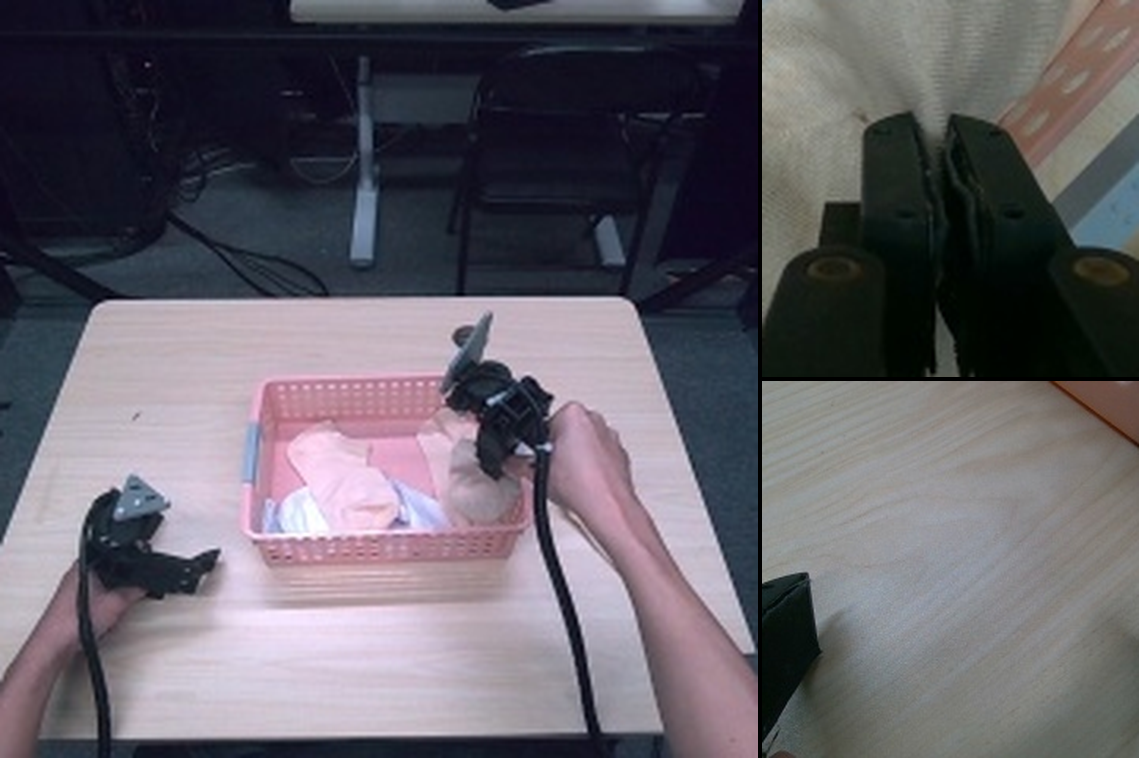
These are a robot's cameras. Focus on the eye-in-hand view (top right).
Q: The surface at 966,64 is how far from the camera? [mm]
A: 125 millimeters.
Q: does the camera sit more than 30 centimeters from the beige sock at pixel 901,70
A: no
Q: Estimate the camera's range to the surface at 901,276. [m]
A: 0.081 meters, roughly.
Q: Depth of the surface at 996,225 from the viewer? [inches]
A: It's about 3.1 inches away.
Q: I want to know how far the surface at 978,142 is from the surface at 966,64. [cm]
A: Around 2.7 centimeters.
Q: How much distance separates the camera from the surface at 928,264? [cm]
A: 8.1 centimeters from the camera.
